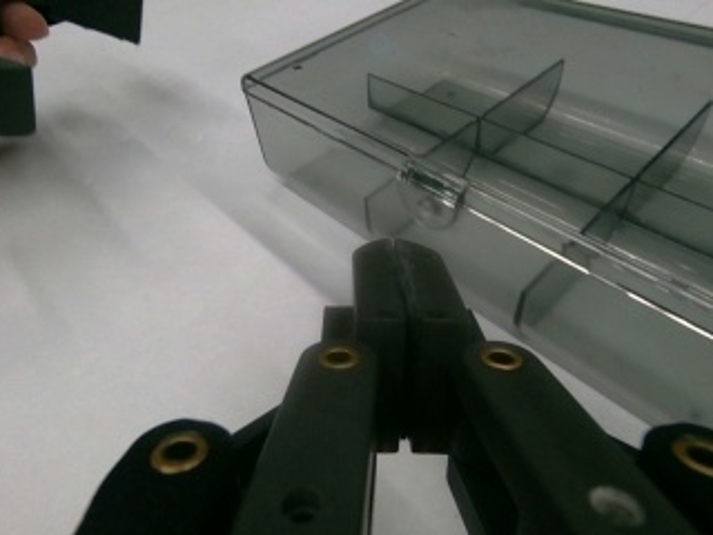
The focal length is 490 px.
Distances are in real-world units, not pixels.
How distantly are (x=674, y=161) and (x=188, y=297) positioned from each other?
179 millimetres

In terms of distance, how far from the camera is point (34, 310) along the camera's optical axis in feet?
0.561

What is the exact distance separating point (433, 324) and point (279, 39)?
295 mm

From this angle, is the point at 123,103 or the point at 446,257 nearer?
the point at 446,257

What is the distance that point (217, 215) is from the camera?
0.198m

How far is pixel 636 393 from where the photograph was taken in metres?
0.116

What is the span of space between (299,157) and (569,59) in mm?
125

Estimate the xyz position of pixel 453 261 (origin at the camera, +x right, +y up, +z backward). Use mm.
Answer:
(28, 2, -140)

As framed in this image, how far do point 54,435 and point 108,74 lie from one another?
9.67 inches

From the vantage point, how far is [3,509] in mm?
125

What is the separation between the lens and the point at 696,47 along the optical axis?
17.1 cm

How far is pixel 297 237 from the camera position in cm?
18.4

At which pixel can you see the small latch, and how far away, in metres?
[428, 190], 0.127 metres

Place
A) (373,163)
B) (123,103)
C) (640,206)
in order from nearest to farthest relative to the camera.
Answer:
(373,163) → (640,206) → (123,103)

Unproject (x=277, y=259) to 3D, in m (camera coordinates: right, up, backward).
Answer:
(-0.029, 0.003, -0.177)

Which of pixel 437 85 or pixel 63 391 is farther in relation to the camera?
pixel 437 85

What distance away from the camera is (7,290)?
0.179 metres

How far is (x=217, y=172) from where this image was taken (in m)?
0.218
